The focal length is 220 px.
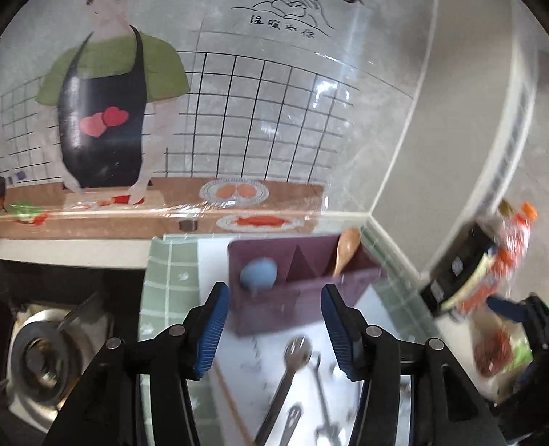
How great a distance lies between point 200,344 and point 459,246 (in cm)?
42.6

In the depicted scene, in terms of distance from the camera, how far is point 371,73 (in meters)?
0.292

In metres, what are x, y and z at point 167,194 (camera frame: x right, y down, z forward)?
(-0.176, -0.048, 0.336)

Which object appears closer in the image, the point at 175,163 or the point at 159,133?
the point at 159,133

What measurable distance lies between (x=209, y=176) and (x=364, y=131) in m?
0.284

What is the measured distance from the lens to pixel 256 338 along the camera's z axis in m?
0.263

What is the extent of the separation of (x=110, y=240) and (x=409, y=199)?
1.896 feet

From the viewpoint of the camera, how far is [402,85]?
31.3cm

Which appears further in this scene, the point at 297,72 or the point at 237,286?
the point at 297,72

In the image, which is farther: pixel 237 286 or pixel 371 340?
pixel 237 286

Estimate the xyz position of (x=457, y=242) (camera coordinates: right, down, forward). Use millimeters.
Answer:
(330, 32, 303)

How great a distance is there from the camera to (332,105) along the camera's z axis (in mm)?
318

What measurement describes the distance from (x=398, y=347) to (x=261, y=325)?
0.703ft

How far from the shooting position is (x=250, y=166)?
13.80 inches

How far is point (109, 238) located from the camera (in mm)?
330

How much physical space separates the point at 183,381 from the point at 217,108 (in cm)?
31.5

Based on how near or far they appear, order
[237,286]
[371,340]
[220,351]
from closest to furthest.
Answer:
1. [371,340]
2. [237,286]
3. [220,351]

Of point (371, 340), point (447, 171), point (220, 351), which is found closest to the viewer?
point (371, 340)

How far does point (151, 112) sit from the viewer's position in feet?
0.826

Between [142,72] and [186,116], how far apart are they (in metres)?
0.098

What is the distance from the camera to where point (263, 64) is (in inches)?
10.03

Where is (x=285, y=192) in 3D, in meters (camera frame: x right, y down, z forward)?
(0.019, -0.055, 0.399)

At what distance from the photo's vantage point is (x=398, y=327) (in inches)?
12.29
